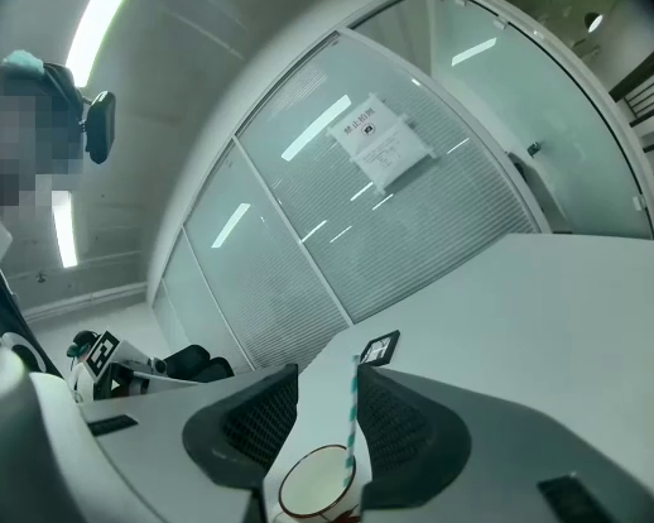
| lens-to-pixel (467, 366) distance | 24 cm. |
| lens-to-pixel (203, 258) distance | 160 cm. |
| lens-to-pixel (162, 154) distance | 169 cm. |
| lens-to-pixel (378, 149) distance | 88 cm. |
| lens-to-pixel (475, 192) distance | 73 cm. |
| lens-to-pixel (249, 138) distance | 122 cm. |
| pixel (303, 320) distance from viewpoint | 120 cm. |
